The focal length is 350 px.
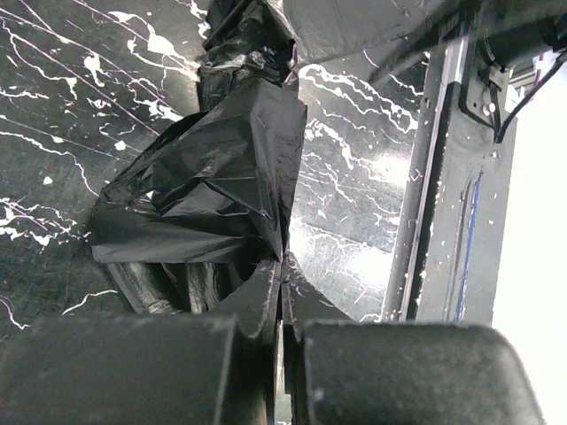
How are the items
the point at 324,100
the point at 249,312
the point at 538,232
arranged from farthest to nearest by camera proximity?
the point at 538,232 → the point at 324,100 → the point at 249,312

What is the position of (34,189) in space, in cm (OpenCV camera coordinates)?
(-15.4, -1.7, 21.1)

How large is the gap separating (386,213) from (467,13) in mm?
238

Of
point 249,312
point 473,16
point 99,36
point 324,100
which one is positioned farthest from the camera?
point 324,100

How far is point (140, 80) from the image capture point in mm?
242

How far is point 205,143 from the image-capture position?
175 millimetres

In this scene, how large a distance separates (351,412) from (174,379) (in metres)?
0.02

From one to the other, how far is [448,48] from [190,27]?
1.045ft

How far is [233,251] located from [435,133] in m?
0.32

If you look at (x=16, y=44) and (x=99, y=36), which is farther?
(x=99, y=36)

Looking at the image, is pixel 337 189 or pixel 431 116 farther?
pixel 431 116

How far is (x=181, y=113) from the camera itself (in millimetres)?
253

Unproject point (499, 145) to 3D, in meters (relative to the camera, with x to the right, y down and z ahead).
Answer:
(0.261, -0.085, 0.417)

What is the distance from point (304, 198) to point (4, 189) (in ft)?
0.68

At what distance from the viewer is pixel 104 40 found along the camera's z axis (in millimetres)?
233

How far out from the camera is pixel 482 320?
38.7cm

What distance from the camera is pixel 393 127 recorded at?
13.69 inches

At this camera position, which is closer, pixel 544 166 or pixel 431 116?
pixel 431 116

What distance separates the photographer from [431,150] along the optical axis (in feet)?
1.26

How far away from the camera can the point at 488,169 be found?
407 millimetres

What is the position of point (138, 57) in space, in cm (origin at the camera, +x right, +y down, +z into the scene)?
(-10.3, -11.2, 24.2)

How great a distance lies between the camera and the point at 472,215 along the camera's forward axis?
39.1 cm

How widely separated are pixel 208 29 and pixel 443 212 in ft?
0.95
